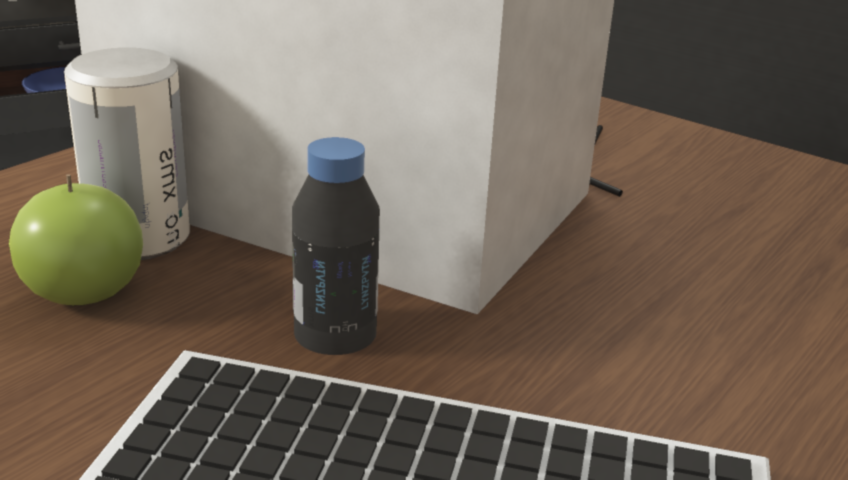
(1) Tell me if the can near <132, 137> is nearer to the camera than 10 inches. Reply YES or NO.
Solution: NO
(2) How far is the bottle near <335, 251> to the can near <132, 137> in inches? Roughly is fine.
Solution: From the bottle near <335, 251> to the can near <132, 137> it is 6 inches.
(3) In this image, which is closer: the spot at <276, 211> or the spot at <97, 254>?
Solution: Of the spot at <276, 211> and the spot at <97, 254>, nearest the camera position is the spot at <97, 254>.
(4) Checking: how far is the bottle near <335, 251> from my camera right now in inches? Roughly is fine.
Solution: The distance from the camera to the bottle near <335, 251> comes out to 21 inches.
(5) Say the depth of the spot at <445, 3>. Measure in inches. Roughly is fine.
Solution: The spot at <445, 3> appears at a camera distance of 21 inches.
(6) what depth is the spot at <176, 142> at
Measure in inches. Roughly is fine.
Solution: The camera is separated from the spot at <176, 142> by 24 inches.
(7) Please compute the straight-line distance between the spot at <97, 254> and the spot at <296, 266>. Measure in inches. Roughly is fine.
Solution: The straight-line distance between the spot at <97, 254> and the spot at <296, 266> is 4 inches.
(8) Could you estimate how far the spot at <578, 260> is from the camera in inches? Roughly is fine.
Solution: In this image, the depth of the spot at <578, 260> is roughly 26 inches.
